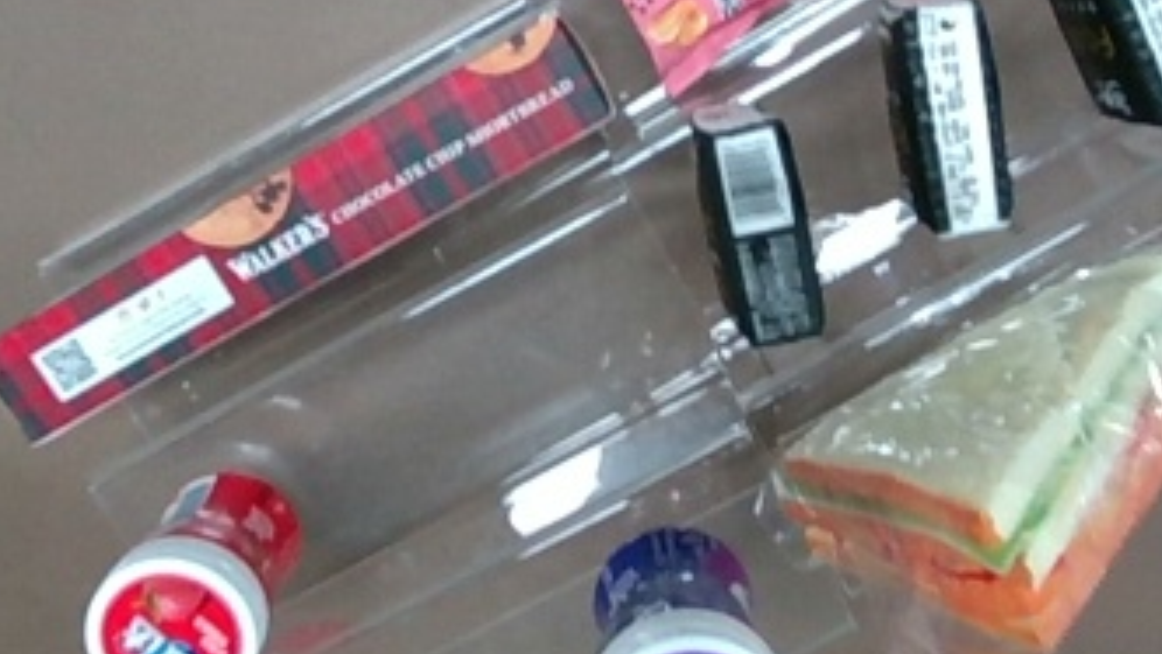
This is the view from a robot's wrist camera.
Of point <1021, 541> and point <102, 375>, point <102, 375> is lower.
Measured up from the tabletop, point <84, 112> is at 0 mm.
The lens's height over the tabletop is 564 mm.
